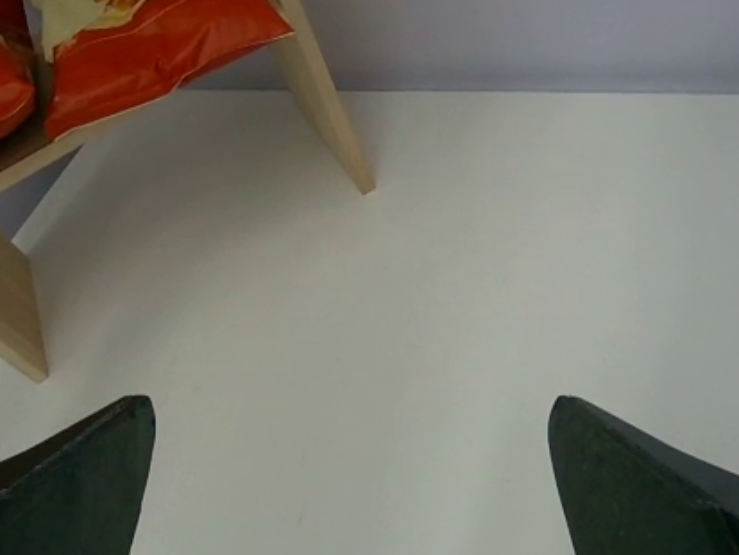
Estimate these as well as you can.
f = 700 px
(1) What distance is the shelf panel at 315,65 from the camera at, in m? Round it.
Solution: Roughly 0.60 meters.
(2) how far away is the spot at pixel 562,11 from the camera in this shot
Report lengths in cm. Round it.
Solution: Roughly 67 centimeters.
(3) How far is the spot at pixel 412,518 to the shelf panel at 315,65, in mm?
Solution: Roughly 372 millimeters.
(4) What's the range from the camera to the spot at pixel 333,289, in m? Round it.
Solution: Roughly 0.66 meters.
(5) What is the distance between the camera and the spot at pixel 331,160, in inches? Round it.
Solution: Roughly 30 inches.
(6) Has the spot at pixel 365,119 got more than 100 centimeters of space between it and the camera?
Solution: No.
